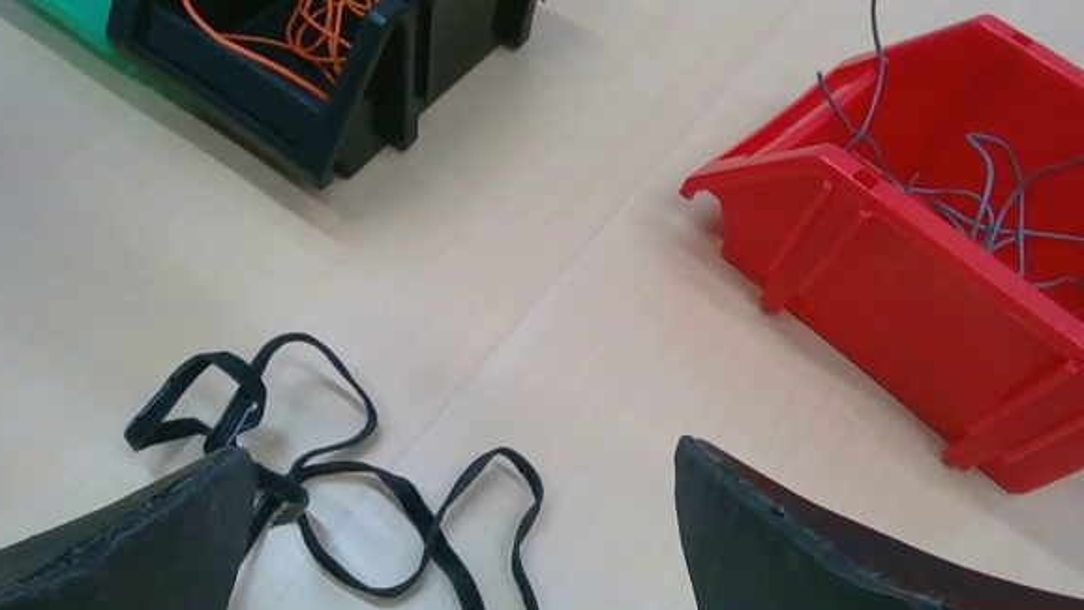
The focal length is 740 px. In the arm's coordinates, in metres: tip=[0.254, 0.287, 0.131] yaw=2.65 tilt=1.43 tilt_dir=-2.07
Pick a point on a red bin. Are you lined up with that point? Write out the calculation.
Red bin: pixel (848, 252)
Spot straight below the gripper: (452, 599)
Gap right in the picture ≈ 0.134 m
Gap up in the picture ≈ 0.106 m
Picture right, in the arm's axes = (cos(yaw), sin(yaw)) = (cos(2.65), sin(2.65)) = (-0.882, 0.472)
Picture up, in the arm's axes = (-sin(yaw), cos(yaw)) = (-0.472, -0.882)
Move = gap right * picture right + gap up * picture up = 0.134 * (-0.882, 0.472) + 0.106 * (-0.472, -0.882) = (-0.168, -0.030) m
Goal = tip + move = (0.254, 0.287) + (-0.168, -0.030) = (0.086, 0.257) m
Distance to move = sqrt((-0.168)^2 + (-0.030)^2) = 0.171 m
Lined up (within 0.02 m)? 0.171 >= 0.02, so no
